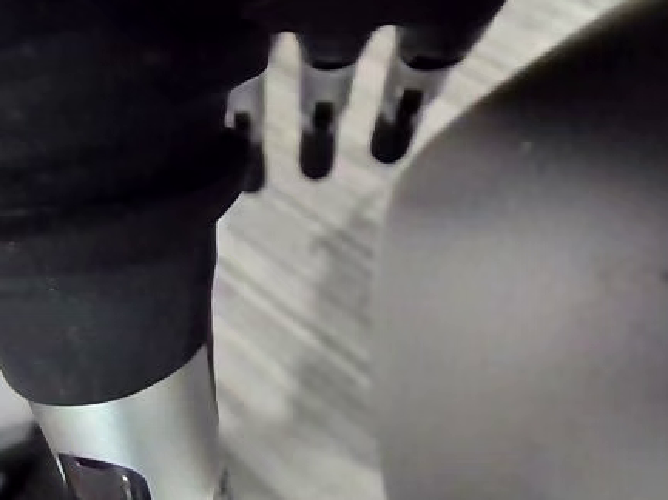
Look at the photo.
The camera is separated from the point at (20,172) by 5.0 cm.
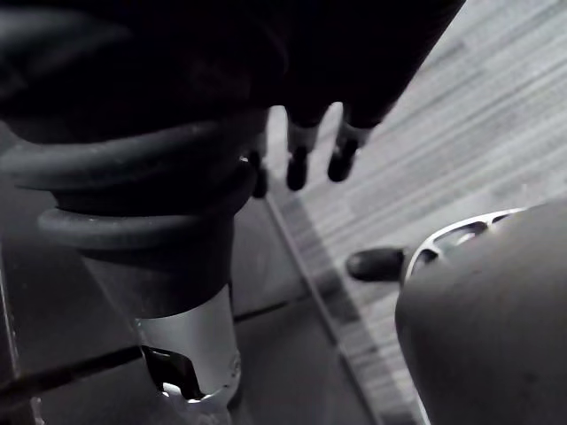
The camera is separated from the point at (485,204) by 51.7 cm.
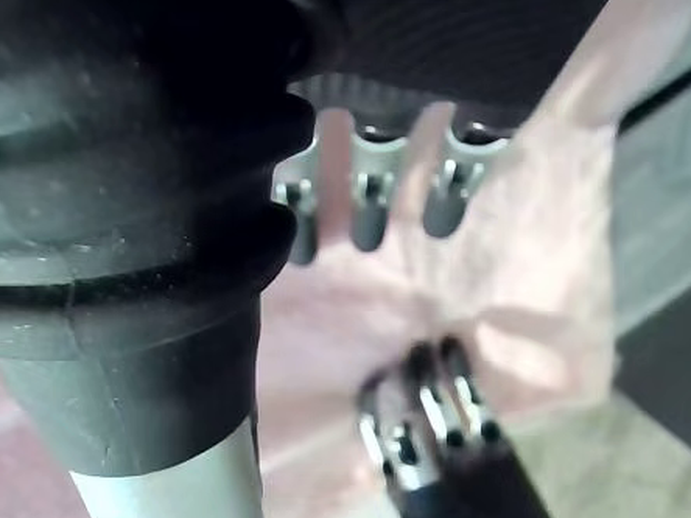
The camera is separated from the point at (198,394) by 6.8 cm.
